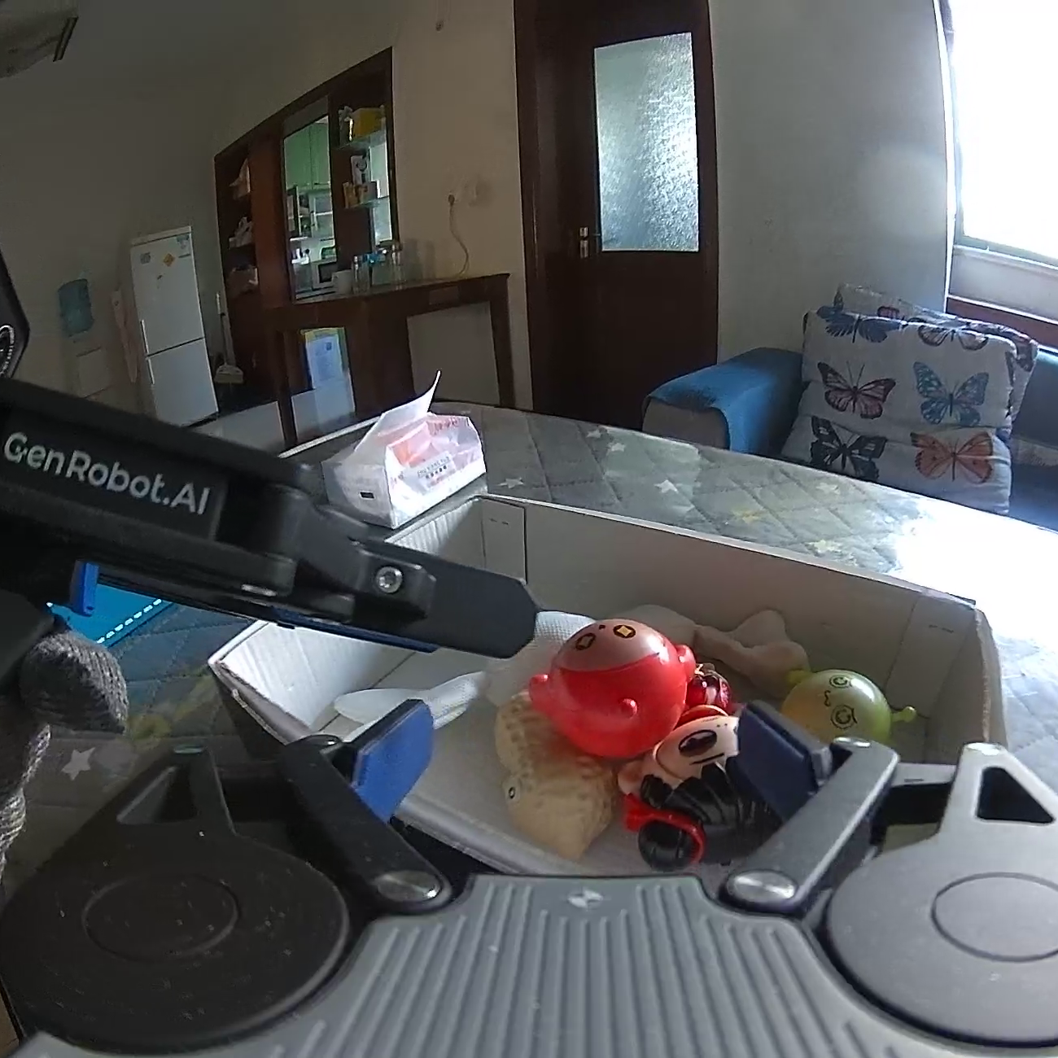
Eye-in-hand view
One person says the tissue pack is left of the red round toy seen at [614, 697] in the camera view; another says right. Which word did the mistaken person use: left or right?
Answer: Right.
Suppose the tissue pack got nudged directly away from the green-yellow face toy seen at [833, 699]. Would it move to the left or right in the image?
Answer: Left.
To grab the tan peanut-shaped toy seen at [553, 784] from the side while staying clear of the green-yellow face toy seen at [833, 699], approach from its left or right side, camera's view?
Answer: Left.
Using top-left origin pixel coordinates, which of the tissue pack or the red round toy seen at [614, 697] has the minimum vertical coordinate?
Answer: The tissue pack.
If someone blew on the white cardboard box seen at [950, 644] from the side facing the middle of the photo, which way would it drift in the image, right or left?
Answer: Right.
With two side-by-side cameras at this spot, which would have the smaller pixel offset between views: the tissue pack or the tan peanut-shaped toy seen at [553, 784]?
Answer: The tissue pack.
